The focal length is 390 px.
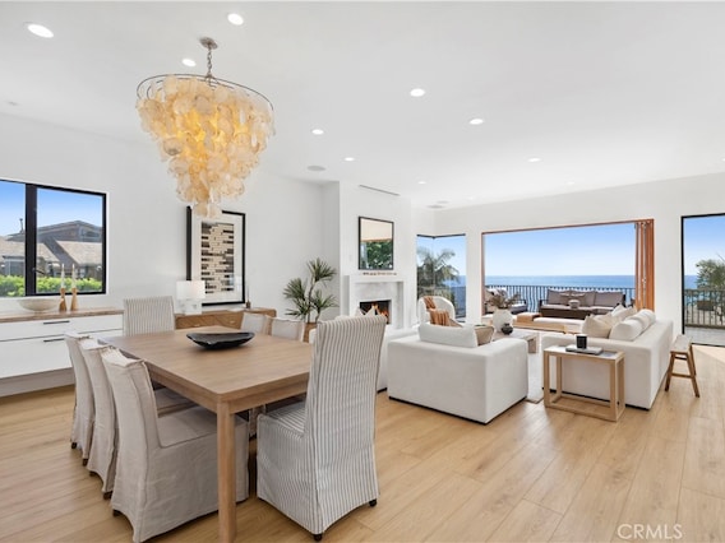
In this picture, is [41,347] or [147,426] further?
[41,347]

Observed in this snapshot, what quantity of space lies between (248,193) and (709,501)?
5930 mm

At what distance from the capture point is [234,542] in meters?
1.88

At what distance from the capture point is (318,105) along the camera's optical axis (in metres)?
3.77

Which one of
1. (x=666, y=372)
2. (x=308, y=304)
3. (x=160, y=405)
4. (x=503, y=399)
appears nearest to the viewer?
(x=160, y=405)

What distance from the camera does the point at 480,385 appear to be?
3.20 meters

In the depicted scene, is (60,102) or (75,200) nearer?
(60,102)

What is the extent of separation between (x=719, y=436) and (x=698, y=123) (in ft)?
10.5

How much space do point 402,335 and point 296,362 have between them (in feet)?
6.90

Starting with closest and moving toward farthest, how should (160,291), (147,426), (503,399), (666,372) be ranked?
(147,426)
(503,399)
(666,372)
(160,291)

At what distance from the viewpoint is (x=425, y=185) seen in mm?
7015

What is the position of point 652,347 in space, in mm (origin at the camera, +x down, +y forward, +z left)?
(703, 3495, -2693)

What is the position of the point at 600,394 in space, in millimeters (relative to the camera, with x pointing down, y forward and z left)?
(1166, 3596, -2258)

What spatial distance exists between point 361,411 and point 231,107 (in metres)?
2.07

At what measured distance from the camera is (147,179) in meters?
5.09

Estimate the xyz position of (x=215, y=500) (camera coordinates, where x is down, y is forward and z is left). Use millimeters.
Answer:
(1231, 2140, 787)

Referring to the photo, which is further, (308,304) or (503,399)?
(308,304)

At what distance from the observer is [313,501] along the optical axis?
1.88 metres

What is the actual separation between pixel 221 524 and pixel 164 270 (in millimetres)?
4027

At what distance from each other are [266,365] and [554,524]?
1729 millimetres

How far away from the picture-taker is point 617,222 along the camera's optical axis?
23.4 feet

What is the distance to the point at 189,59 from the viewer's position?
9.87 feet

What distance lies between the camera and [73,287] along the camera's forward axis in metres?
4.46
